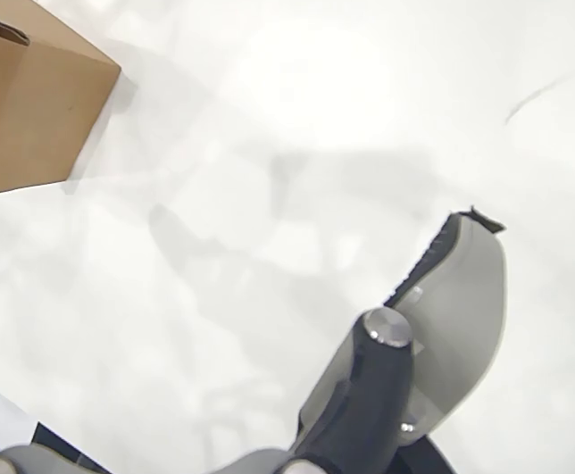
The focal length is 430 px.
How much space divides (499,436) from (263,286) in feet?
0.445

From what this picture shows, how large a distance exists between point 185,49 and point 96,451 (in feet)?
0.898

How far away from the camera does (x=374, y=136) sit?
0.715ft

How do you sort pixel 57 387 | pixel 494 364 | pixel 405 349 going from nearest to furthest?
pixel 405 349 < pixel 494 364 < pixel 57 387

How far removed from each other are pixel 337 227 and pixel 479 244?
0.135 meters

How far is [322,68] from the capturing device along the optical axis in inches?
8.37

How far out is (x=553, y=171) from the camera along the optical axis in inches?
8.43

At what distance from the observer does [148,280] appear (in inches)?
9.83

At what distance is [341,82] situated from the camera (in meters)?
0.213

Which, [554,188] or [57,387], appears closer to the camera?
[554,188]

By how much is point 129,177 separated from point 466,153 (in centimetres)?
17.3

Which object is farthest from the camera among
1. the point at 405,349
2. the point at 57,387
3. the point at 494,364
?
the point at 57,387

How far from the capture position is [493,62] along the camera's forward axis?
0.206 meters

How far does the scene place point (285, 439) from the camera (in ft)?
0.858

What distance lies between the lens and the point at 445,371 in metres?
0.087

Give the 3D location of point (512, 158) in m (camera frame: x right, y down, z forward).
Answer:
(0.096, -0.035, 0.214)

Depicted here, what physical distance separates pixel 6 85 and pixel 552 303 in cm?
26.0

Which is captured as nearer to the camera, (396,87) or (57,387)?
(396,87)

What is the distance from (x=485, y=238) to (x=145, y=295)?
204 mm

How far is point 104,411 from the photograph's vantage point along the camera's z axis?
10.87 inches

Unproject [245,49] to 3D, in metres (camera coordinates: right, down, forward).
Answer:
(-0.022, -0.095, 0.213)

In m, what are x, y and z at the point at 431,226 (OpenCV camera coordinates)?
(0.064, -0.005, 0.225)

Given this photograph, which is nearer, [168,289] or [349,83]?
[349,83]
